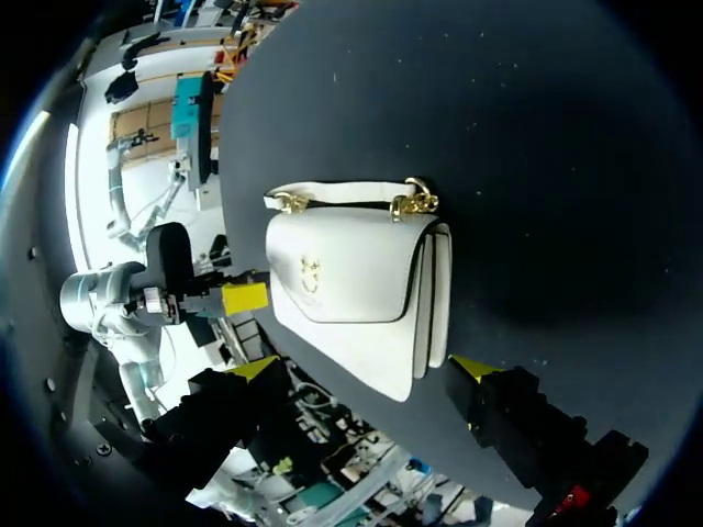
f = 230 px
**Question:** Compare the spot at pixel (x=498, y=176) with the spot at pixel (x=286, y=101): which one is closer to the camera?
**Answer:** the spot at pixel (x=498, y=176)

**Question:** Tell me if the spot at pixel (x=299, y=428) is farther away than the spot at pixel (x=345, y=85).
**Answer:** yes

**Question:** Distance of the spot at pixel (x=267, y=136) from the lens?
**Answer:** 11.7 inches

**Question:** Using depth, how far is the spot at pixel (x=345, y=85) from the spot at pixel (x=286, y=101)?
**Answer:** 4.9 inches

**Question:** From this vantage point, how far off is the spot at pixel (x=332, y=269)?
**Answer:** 6.6 inches

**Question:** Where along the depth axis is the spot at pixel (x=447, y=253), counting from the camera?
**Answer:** 5.7 inches

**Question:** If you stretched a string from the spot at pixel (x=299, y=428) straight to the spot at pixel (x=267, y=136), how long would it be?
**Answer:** 55.1 inches

